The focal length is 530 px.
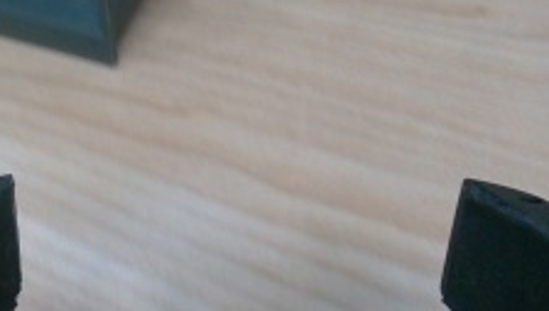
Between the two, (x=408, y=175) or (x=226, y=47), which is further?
(x=226, y=47)

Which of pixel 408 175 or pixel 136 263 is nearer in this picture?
pixel 136 263

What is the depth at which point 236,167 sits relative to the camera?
6.57 inches

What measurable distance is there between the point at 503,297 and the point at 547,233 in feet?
0.042

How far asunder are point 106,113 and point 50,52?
0.040 meters

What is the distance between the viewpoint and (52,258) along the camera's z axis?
138mm

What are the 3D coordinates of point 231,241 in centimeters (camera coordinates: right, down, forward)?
(-1.2, 2.4, 15.0)

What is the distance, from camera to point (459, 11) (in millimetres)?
231

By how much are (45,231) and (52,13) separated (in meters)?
0.082

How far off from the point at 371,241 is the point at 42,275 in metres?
0.092

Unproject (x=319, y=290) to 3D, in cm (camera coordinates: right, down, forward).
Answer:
(1.1, 3.6, 14.4)

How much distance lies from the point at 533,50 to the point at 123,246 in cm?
16.8

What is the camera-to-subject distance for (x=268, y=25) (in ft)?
0.699

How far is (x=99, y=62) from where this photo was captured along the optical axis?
0.617 ft

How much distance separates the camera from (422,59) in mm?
210

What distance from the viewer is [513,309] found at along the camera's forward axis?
3.29 inches

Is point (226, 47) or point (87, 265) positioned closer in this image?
point (87, 265)

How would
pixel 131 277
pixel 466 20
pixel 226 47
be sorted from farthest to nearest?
1. pixel 466 20
2. pixel 226 47
3. pixel 131 277

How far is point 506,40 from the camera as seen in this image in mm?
222

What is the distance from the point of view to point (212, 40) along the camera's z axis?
20.4 cm

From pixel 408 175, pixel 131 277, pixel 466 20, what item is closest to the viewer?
pixel 131 277

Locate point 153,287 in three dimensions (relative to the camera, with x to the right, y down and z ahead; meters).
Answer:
(-0.032, 0.035, 0.137)

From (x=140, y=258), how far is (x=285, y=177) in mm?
51
